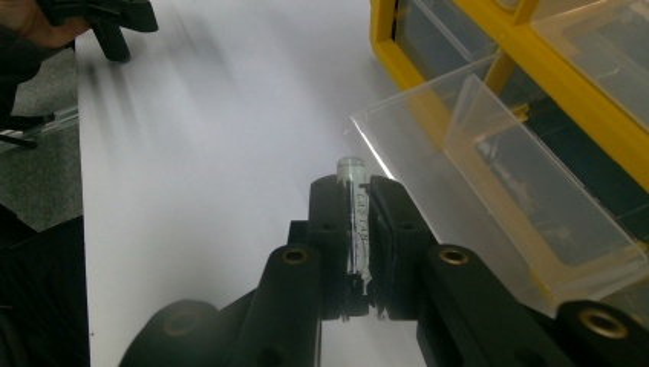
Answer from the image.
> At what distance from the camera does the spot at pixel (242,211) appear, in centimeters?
~26.1 cm
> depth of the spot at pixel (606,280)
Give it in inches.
~5.2 in
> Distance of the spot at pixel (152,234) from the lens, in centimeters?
~25.7 cm
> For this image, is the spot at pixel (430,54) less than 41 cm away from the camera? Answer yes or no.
yes
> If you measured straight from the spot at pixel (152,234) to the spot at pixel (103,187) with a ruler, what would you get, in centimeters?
~6.9 cm
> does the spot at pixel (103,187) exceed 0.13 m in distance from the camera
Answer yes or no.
yes
